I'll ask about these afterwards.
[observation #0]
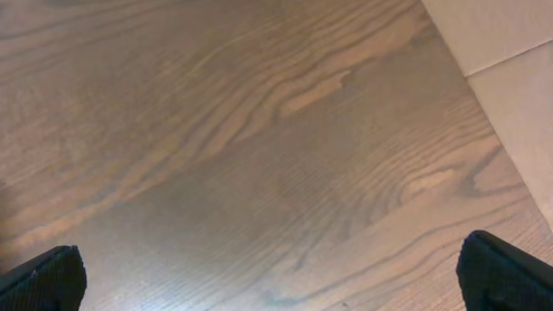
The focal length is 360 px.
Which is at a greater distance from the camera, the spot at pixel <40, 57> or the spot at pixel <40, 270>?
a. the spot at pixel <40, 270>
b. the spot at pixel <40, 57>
b.
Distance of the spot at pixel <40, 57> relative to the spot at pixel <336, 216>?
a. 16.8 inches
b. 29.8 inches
a.
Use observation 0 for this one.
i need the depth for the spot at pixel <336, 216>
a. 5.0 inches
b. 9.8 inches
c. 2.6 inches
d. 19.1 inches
d.
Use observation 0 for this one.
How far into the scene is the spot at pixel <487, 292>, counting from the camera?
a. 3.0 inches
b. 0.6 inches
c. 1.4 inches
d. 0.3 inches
a.
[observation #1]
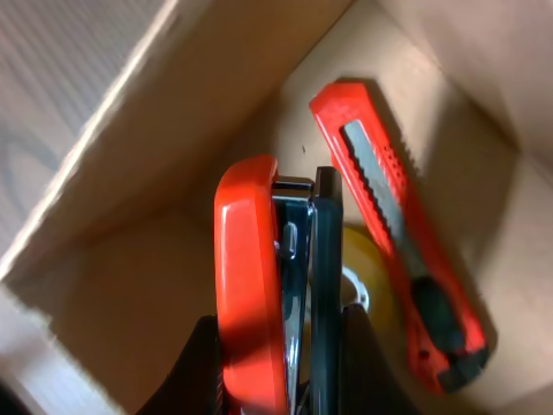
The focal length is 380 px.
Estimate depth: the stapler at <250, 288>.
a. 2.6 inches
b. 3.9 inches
a.
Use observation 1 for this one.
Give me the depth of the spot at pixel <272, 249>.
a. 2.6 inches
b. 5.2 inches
a.
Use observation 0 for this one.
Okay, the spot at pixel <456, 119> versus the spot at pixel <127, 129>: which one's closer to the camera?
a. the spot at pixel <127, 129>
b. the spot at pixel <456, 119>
a.
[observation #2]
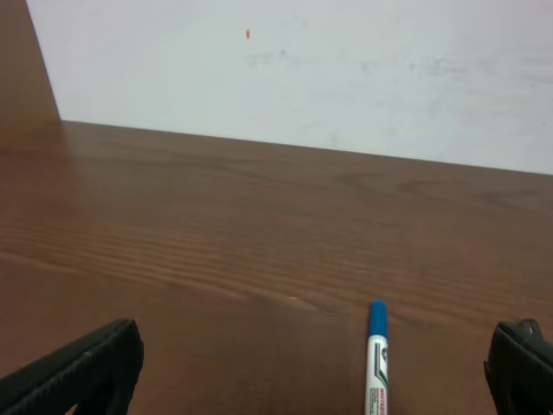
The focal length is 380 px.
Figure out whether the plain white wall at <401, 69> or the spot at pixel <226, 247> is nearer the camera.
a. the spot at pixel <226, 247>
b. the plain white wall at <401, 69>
a.
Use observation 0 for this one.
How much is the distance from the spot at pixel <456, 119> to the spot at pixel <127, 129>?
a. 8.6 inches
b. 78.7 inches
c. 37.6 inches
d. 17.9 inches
d.
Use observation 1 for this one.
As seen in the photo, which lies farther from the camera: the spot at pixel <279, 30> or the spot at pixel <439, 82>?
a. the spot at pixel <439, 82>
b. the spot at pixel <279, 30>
a.
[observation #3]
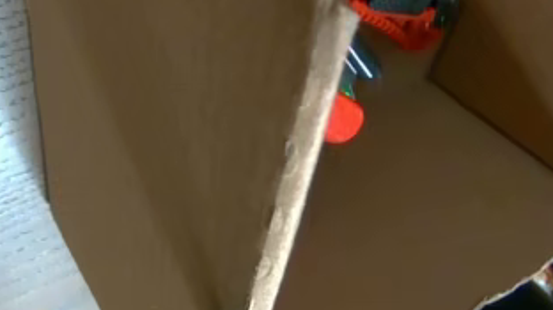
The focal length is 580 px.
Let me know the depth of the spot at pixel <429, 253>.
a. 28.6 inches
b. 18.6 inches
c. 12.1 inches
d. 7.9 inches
d.
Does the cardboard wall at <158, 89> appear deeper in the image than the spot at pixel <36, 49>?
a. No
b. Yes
a.
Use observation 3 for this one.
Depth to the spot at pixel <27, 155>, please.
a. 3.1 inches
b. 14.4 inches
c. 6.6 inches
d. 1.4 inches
c.
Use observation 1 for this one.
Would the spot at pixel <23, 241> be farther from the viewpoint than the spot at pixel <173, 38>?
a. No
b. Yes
b.
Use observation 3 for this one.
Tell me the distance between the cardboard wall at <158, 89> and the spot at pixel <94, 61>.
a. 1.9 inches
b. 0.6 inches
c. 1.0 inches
c.
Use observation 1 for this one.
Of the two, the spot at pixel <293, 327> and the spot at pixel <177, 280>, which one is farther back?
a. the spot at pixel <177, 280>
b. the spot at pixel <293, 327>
a.
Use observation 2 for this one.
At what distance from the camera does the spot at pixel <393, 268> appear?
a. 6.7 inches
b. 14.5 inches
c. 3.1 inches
b.
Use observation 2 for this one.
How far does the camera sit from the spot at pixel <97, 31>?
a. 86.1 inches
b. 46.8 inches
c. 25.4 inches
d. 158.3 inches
c.
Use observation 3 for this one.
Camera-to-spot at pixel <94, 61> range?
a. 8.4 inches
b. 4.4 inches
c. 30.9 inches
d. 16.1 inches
b.
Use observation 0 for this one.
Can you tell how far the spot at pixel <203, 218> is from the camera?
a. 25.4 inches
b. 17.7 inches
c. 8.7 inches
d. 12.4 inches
b.
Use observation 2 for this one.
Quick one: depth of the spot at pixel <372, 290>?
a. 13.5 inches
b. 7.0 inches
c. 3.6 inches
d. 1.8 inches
a.
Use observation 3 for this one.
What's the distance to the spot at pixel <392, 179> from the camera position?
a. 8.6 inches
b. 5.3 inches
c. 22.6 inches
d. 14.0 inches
a.
